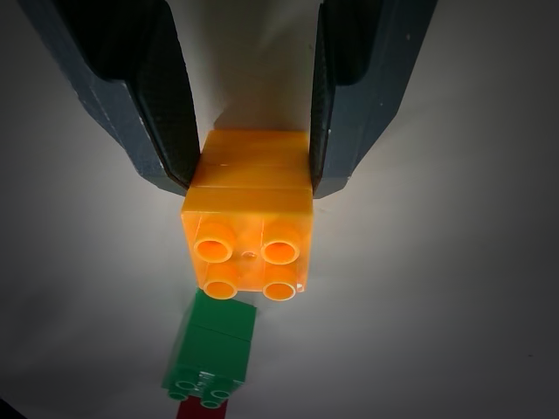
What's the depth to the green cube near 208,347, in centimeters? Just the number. 15.3
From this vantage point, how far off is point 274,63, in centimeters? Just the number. 8.8
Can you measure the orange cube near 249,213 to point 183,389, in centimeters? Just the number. 11.5
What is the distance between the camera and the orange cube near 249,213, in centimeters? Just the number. 8.1
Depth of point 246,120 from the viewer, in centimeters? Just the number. 9.5
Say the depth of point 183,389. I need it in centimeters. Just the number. 15.5
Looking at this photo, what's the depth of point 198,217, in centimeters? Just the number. 8.1
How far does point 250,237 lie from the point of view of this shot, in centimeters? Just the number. 8.6
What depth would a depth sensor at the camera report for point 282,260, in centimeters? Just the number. 8.6
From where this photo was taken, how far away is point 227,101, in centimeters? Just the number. 9.2
